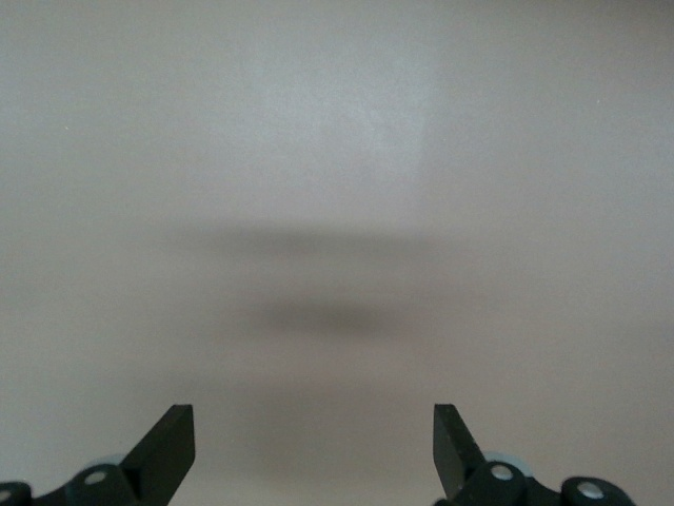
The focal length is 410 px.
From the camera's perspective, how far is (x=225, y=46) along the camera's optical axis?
1.390 ft

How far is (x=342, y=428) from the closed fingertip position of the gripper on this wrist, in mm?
382

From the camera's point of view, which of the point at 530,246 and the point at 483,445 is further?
the point at 483,445

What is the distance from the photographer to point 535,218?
18.30 inches

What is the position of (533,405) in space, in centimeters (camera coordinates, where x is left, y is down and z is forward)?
(-24.4, 18.6, 51.2)

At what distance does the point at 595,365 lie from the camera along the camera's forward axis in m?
0.50

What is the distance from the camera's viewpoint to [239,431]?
1.681ft

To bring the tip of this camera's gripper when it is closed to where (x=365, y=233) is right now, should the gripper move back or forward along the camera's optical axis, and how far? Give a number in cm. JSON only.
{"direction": "forward", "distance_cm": 30.1}

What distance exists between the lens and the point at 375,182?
45.4cm

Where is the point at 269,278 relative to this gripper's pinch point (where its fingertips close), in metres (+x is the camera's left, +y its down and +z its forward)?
(0.072, -0.038, 0.310)

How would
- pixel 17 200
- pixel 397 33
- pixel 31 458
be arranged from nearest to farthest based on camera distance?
1. pixel 397 33
2. pixel 17 200
3. pixel 31 458

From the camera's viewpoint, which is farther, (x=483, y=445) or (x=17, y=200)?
(x=483, y=445)

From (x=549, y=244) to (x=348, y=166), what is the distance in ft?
0.82

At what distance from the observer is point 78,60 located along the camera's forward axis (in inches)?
16.69

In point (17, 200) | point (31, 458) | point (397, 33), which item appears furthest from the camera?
point (31, 458)

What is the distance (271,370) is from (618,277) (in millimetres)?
430

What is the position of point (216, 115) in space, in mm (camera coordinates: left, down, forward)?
(133, -153, 437)

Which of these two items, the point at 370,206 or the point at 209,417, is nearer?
the point at 370,206

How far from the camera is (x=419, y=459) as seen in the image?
0.52 meters

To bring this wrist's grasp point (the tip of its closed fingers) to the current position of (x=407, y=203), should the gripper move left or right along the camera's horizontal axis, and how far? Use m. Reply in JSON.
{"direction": "right", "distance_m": 0.085}

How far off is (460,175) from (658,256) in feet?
0.84

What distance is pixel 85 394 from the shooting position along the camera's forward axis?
50.0 cm

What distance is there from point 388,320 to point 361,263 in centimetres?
7.7

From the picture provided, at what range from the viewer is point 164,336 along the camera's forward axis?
486 mm

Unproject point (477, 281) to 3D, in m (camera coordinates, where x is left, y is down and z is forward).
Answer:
(-0.161, 0.029, 0.479)

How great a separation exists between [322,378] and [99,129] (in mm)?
379

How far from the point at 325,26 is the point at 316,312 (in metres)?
0.31
